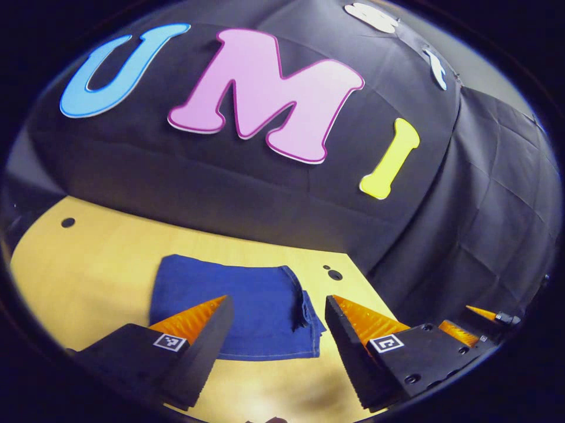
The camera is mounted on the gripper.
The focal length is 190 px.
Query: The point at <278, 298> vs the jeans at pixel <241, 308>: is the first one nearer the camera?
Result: no
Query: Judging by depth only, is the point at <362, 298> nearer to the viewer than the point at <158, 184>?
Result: no
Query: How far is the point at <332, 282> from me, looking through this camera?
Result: It's 523 millimetres away.
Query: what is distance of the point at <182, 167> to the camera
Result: Looks like 375 millimetres.
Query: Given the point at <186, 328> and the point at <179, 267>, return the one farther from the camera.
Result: The point at <179, 267> sits farther back.
